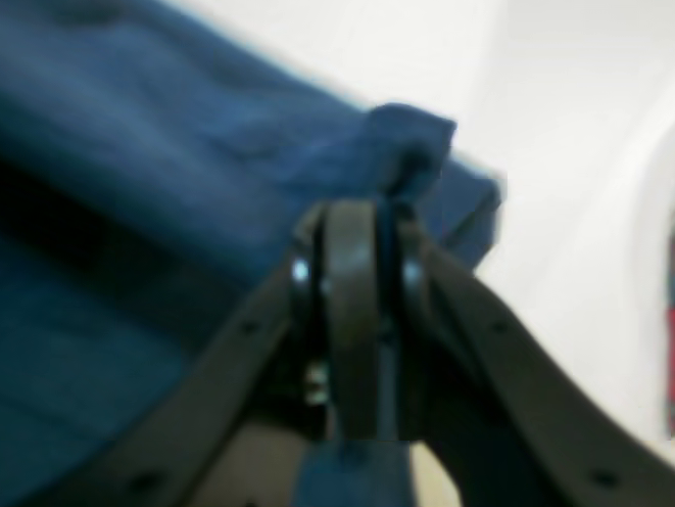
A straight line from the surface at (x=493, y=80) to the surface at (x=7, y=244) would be 207 mm long.
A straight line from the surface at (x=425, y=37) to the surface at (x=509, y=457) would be 217 mm long.
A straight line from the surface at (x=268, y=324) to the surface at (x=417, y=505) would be 191 mm long.
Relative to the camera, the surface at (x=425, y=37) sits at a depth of 246 mm.
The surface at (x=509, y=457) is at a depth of 65 mm.
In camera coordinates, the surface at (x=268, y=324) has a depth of 85 mm.
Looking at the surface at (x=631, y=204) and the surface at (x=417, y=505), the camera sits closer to the surface at (x=417, y=505).
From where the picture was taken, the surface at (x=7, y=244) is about 180 mm away.
